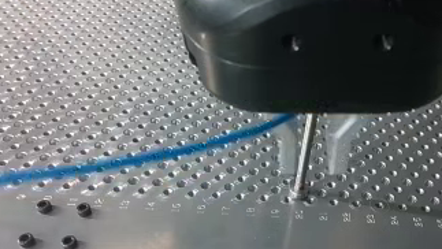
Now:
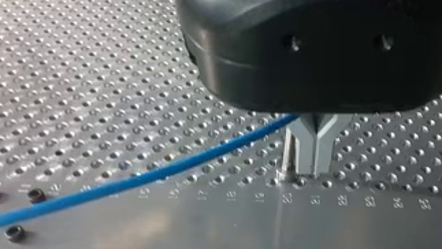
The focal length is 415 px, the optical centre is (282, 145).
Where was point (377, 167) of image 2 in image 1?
[376, 187]
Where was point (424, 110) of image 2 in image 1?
[419, 134]
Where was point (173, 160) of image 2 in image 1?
[199, 179]
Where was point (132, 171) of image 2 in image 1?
[164, 188]
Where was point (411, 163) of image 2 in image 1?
[406, 184]
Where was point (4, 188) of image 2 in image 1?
[55, 201]
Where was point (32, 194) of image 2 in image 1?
[80, 208]
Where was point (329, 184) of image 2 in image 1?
[335, 202]
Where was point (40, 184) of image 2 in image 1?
[85, 197]
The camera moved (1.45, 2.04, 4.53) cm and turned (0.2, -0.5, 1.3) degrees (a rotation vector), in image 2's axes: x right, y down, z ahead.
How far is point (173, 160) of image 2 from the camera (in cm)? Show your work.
In image 1: (199, 179)
Lens distortion: small
With the camera's turn undone = (199, 179) rotated by (-0.2, 0.5, -1.3) degrees = (204, 182)
Parallax in x = 204 - 173 = 31 px
Pixels from centre = 204 - 282 = -78 px
Depth = (focal length * move right - pixels from centre * move ahead) / parallax = (415 * 1.45 - (-78) * 4.53) / 31 = (601.75 - (-353.34)) / 31 = 955.09 / 31 = 30.8 cm
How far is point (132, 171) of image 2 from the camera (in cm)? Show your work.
In image 1: (164, 188)
Lens distortion: small
With the camera's turn undone = (164, 188) rotated by (-0.2, 0.5, -1.3) degrees = (169, 192)
Parallax in x = 169 - 132 = 37 px
Pixels from centre = 169 - 282 = -113 px
Depth = (focal length * move right - pixels from centre * move ahead) / parallax = (415 * 1.45 - (-113) * 4.53) / 37 = (601.75 - (-511.89)) / 37 = 1113.64 / 37 = 30.1 cm
